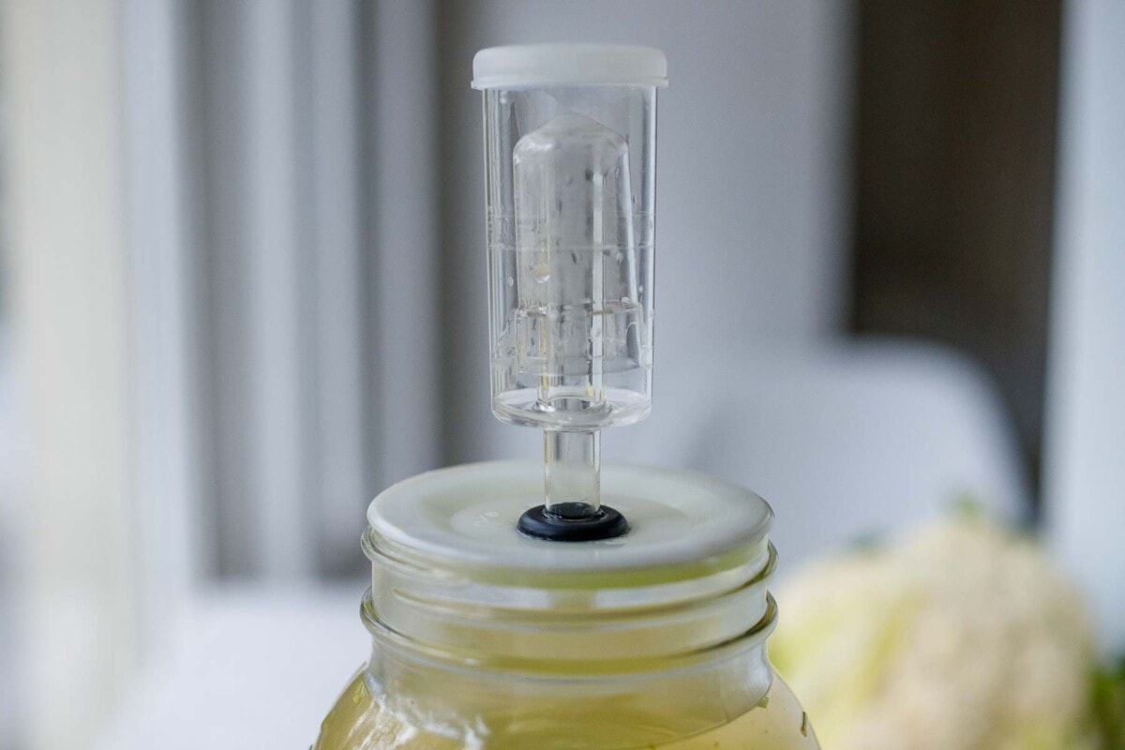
What's the span of the black rubber grommet along its longest direction in inches? Digits only.
0.9
What's the physical length of the white airlock cap in inches? Digits only.
1.6
From end to end, how long is the white plastic lid seen at 518,485 in inches? Digits only.
3.4
Tell me the distance from the camera to the white airlock cap. (Unit: inches) Digits only.
15.6
